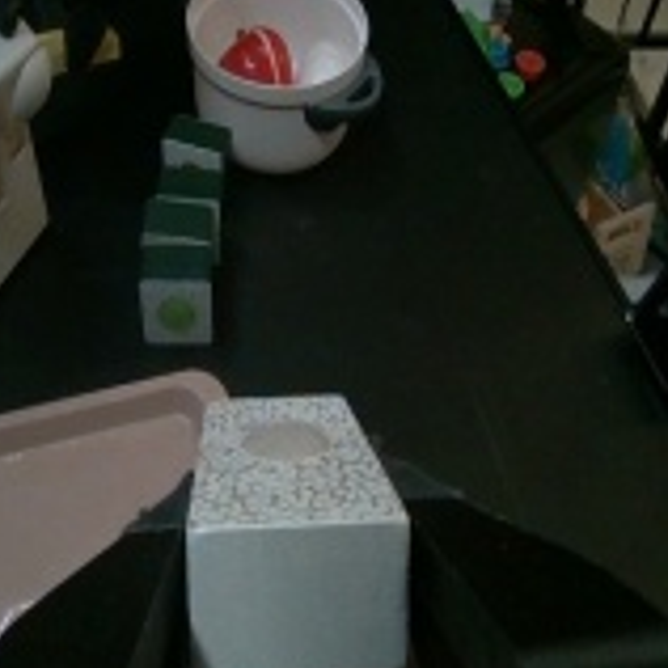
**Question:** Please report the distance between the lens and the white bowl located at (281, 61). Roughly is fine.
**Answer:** 50 cm

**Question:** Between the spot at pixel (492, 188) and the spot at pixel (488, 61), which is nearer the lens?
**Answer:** the spot at pixel (492, 188)

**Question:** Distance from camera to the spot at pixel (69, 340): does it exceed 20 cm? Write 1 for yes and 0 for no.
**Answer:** 1

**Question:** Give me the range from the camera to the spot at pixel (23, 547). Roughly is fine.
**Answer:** 32 cm

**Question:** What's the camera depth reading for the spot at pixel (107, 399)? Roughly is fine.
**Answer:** 36 cm

